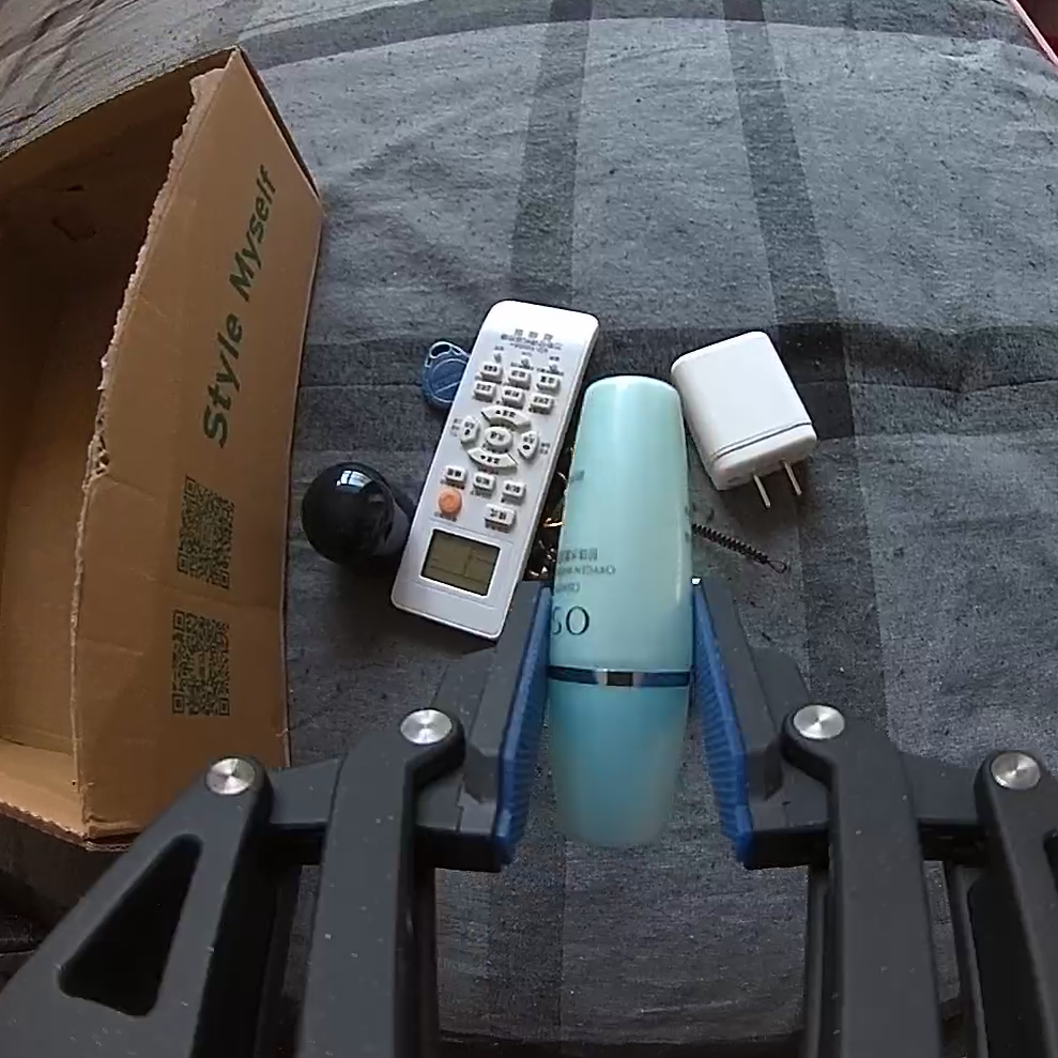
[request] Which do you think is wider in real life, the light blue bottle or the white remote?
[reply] the white remote
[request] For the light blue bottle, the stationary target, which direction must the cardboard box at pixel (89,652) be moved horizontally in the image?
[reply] right
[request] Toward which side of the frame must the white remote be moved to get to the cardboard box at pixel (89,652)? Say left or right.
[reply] left
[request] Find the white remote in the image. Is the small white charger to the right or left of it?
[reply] right
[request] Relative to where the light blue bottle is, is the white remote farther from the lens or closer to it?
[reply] farther
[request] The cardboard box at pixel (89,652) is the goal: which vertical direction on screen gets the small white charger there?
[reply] down
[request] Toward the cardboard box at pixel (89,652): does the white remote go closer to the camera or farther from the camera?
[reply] closer
